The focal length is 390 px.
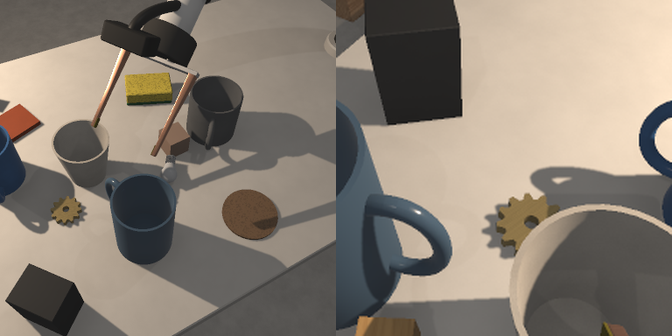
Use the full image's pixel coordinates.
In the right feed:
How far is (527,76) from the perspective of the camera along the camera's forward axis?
0.365m

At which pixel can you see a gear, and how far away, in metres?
(520,217), 0.265 metres

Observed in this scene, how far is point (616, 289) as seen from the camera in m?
0.217

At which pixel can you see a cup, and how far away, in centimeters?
(622, 288), 21.3 centimeters

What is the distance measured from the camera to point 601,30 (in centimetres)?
41.3

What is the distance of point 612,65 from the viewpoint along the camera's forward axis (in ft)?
1.253

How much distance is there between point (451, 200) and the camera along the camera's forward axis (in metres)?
0.280

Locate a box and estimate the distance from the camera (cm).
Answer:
(415, 53), 27.2 cm

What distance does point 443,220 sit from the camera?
269 millimetres
